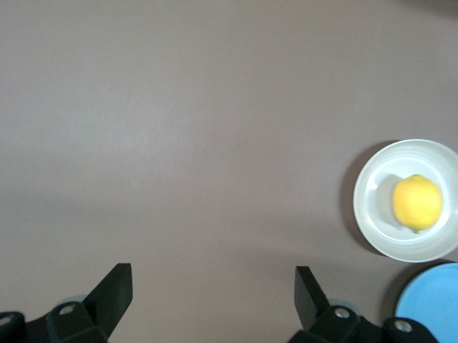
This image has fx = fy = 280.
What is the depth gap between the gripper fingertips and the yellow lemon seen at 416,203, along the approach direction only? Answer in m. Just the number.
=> 0.241
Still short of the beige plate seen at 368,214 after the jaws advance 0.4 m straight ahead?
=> No.
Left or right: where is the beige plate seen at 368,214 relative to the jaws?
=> right
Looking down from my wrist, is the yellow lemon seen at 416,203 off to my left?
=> No.
